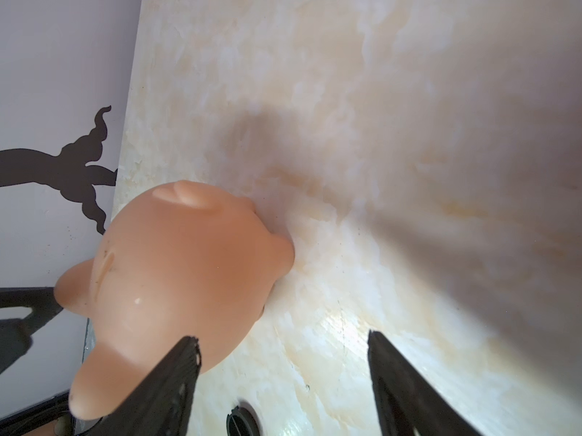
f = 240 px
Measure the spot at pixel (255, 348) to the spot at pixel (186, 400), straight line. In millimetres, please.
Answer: They're about 116mm apart.
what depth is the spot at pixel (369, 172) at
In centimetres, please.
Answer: Maybe 13.8cm.
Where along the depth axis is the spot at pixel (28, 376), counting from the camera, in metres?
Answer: Somewhere near 0.483m.
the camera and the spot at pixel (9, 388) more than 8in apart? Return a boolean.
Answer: true
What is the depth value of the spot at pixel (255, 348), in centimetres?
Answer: It's roughly 19.6cm from the lens.
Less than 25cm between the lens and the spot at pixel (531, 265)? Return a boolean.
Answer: true
